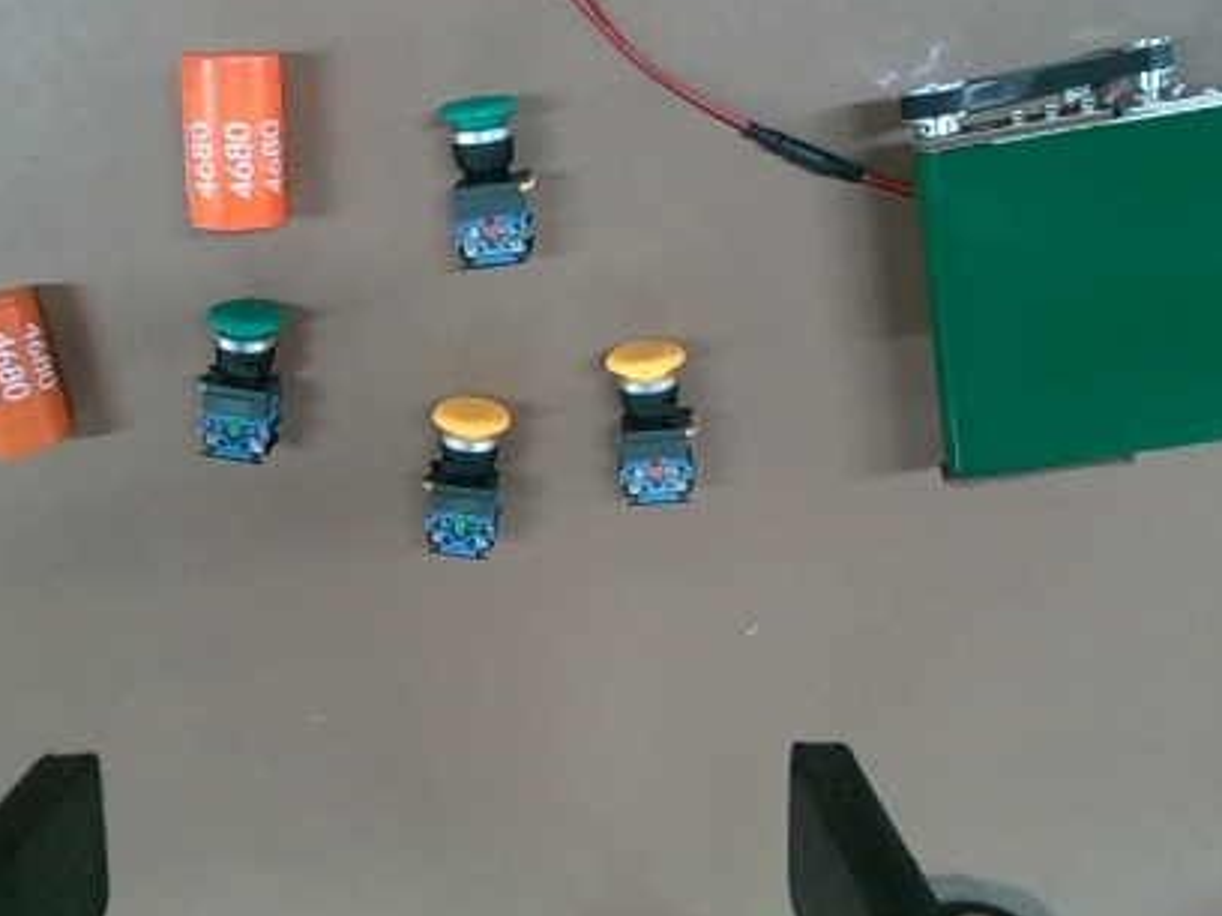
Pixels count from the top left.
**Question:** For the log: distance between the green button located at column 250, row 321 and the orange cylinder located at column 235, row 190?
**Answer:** My estimate is 6.9 centimetres.

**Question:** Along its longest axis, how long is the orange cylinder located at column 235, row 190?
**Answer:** About 8.0 centimetres, I think.

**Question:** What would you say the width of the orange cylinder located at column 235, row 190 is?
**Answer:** I'd put it at 4.4 centimetres.

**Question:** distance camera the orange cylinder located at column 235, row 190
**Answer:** The camera is 54.1 centimetres from the orange cylinder located at column 235, row 190.

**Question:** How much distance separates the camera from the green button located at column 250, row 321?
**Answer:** About 57.4 centimetres from the camera.

